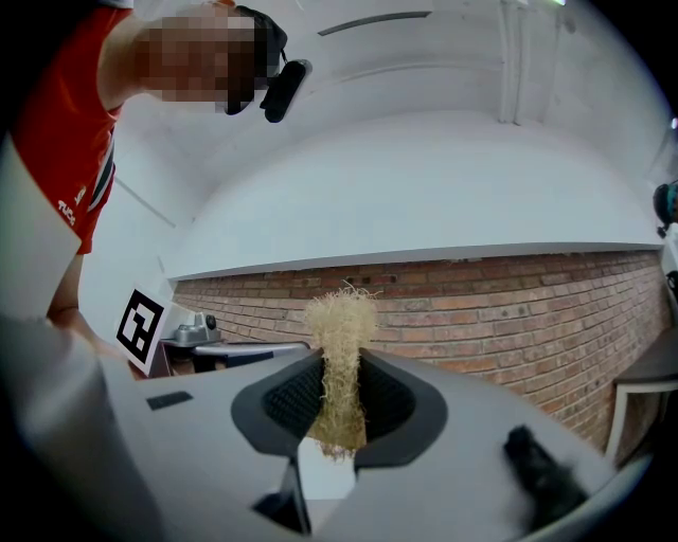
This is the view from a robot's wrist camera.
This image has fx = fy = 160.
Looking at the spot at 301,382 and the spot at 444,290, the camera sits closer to the spot at 301,382.
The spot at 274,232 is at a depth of 87 centimetres.
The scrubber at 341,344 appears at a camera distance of 9 centimetres.
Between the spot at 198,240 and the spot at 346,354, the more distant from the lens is the spot at 198,240.
